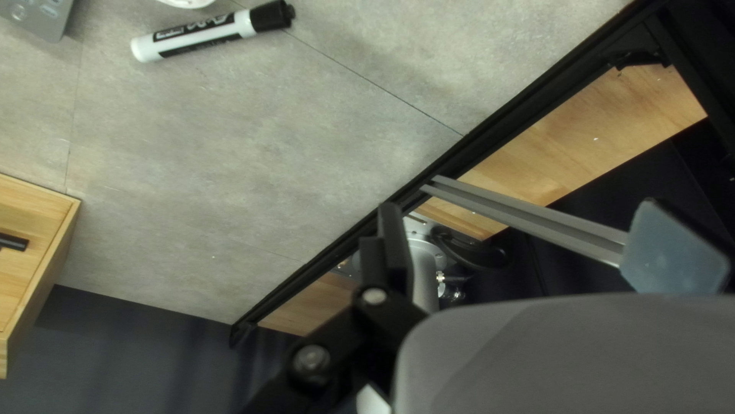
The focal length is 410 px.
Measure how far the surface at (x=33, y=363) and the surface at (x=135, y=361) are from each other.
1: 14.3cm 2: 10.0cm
1
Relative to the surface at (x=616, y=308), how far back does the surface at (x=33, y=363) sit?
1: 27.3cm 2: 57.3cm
2
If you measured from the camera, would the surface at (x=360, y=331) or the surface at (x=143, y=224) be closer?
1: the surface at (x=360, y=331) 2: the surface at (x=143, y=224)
1
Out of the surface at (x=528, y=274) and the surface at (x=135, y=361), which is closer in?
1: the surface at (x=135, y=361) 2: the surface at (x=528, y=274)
2
